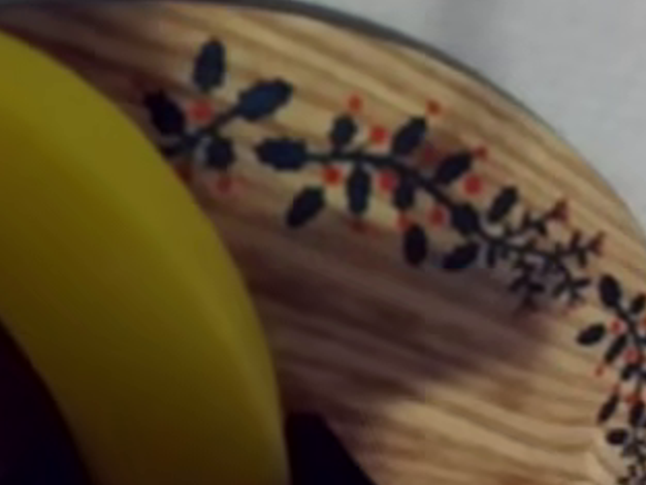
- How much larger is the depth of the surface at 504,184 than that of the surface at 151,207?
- Approx. 41 millimeters.
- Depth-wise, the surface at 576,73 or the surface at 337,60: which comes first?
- The surface at 337,60.
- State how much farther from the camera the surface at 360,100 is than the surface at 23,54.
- Approx. 28 millimeters.
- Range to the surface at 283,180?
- Approx. 125 millimeters.
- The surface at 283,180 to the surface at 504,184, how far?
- Approx. 41 millimeters.
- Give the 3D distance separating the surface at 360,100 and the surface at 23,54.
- Approx. 52 millimeters.
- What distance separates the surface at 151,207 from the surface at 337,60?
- Approx. 40 millimeters.
